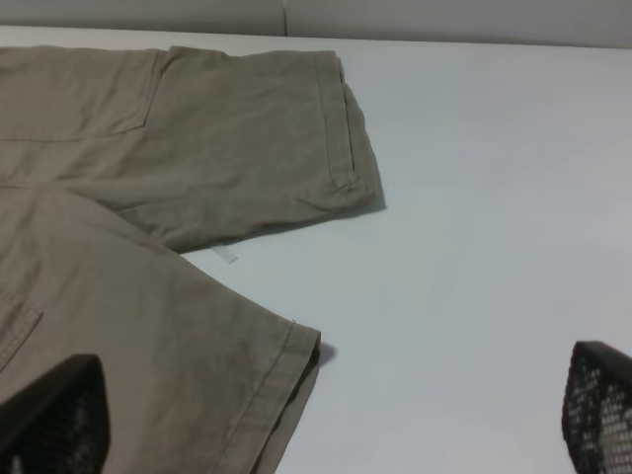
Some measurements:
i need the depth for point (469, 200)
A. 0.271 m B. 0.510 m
B
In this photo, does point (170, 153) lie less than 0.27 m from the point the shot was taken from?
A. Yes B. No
B
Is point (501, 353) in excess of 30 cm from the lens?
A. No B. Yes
B
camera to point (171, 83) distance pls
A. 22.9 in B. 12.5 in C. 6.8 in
A
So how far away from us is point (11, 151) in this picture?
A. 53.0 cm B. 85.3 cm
A
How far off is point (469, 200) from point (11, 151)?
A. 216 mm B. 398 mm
B
